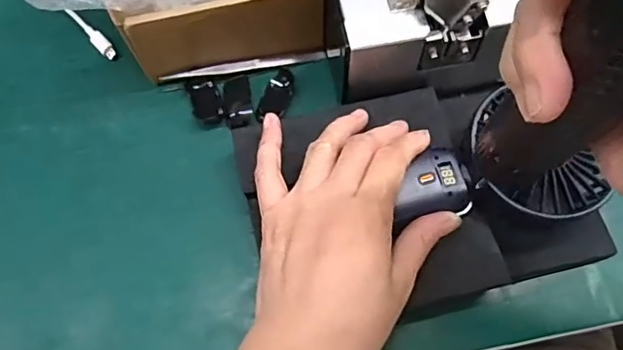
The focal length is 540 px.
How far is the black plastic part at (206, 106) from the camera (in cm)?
38.6
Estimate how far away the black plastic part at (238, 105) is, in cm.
38.9
